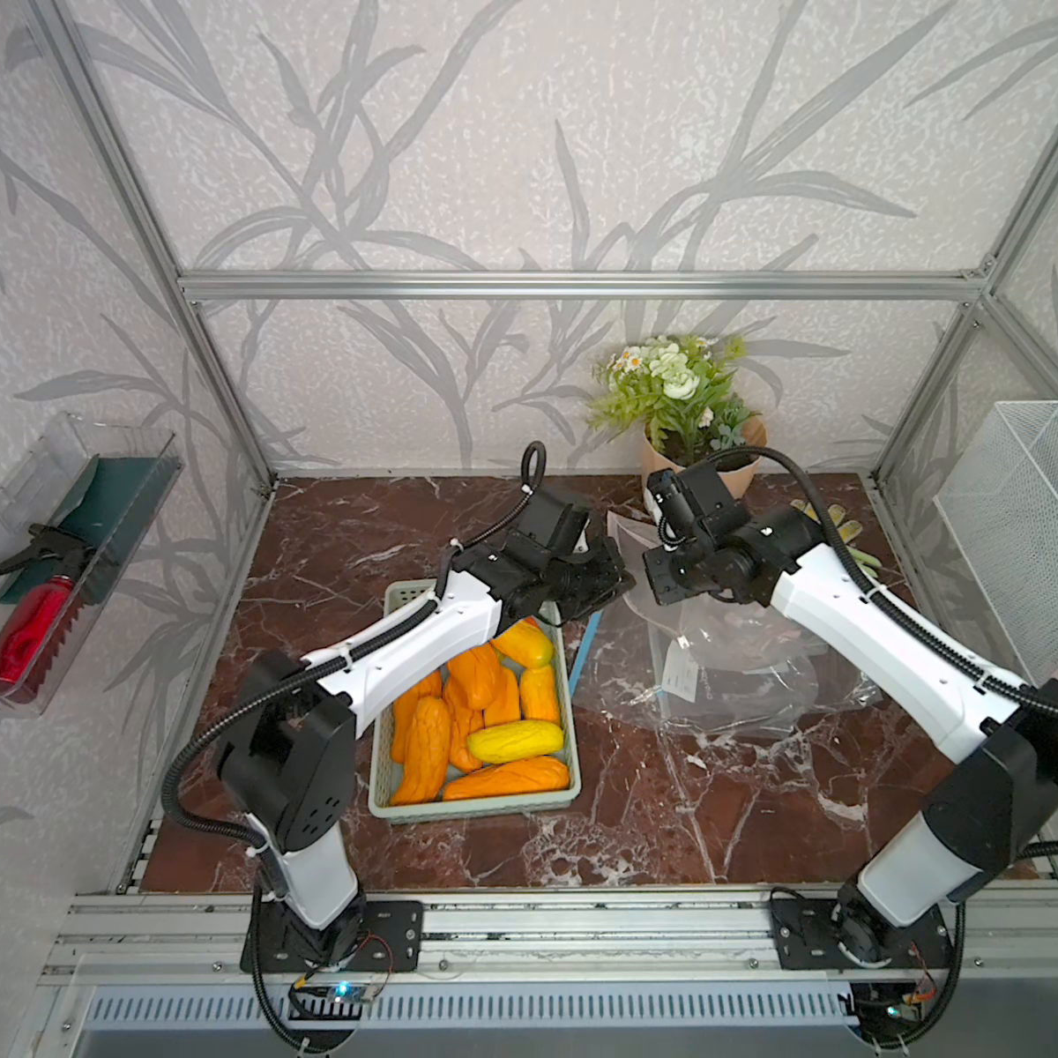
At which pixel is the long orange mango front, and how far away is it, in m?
(517, 775), 0.820 m
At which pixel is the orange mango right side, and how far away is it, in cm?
(540, 683), 90.7 cm
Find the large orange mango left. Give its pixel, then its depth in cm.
(428, 749), 80.9 cm
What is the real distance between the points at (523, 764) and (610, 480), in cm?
57.9
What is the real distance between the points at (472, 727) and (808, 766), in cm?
46.0
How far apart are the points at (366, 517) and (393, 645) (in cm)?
69.5
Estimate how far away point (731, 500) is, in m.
0.622
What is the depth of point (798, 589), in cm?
53.0
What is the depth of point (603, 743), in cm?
90.2
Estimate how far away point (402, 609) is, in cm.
55.6
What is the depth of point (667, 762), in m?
0.886
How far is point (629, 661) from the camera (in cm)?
98.2
